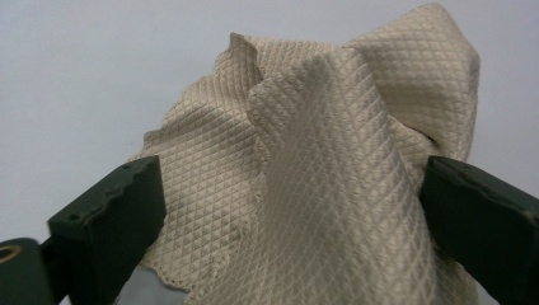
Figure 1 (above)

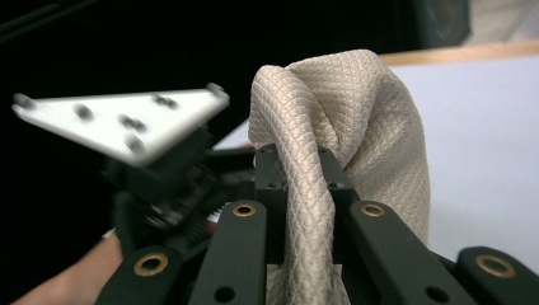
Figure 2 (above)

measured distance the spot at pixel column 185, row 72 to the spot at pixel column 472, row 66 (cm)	78.7
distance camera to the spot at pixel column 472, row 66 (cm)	37.3
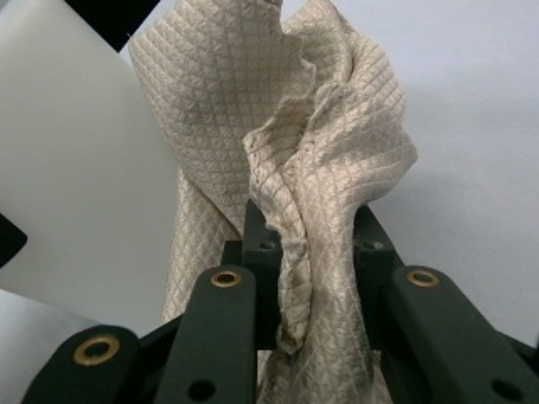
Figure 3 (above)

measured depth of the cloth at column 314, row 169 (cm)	8.6
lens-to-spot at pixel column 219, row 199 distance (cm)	10.5
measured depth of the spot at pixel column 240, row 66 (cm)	8.8
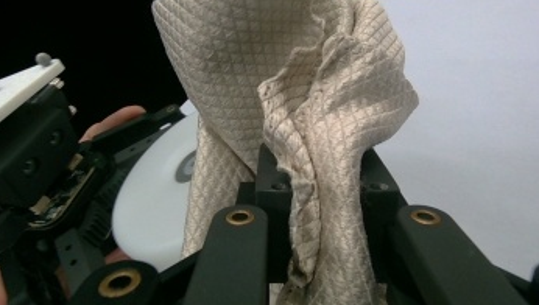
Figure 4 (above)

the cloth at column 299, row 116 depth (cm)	8.9
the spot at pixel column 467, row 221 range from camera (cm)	18.6
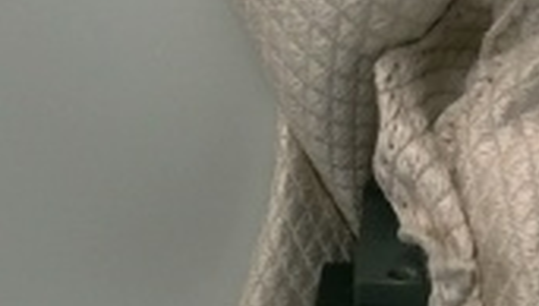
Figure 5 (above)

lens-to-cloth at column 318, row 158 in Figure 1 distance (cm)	7.4
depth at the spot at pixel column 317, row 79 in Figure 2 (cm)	11.6
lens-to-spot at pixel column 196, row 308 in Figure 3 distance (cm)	6.4
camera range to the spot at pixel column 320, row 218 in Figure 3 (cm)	8.1
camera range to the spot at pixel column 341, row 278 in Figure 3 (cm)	7.5
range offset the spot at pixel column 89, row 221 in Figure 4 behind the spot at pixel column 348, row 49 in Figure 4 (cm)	11.0
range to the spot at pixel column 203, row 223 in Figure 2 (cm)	15.6
